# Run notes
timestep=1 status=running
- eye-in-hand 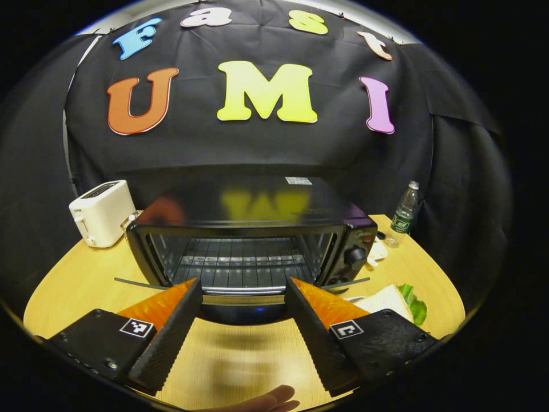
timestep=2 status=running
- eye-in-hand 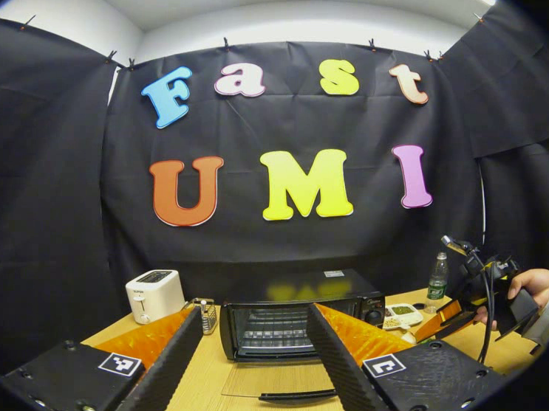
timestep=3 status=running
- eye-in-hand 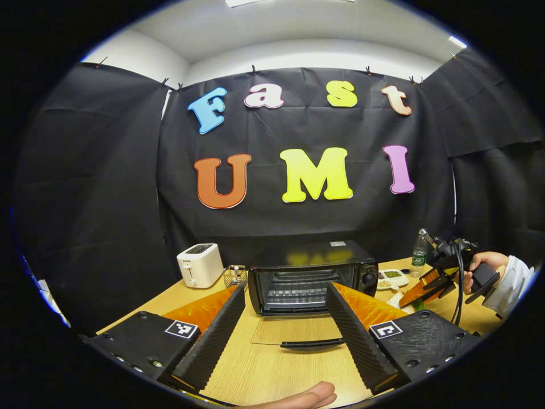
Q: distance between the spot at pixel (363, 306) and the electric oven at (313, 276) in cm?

56.3

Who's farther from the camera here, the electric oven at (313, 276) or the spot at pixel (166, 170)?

spot at pixel (166, 170)

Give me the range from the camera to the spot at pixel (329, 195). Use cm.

84.5

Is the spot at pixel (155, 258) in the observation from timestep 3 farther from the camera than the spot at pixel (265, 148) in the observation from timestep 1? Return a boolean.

true

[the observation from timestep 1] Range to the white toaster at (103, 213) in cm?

31.8

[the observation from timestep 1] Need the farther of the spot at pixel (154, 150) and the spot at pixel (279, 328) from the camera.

spot at pixel (154, 150)

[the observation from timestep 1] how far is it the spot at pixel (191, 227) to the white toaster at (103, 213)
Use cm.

37.6

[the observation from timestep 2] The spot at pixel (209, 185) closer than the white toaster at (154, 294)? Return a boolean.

false

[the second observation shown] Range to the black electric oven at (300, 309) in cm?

41.4

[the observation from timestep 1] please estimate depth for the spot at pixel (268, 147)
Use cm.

58.8

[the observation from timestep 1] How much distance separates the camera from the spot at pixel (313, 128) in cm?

58.9

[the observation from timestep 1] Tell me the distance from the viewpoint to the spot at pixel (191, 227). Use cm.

18.3

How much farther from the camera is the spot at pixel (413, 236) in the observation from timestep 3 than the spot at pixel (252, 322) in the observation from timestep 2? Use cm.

17.6

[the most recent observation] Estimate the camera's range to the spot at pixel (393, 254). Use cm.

76.7

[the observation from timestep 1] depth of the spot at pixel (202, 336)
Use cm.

20.2

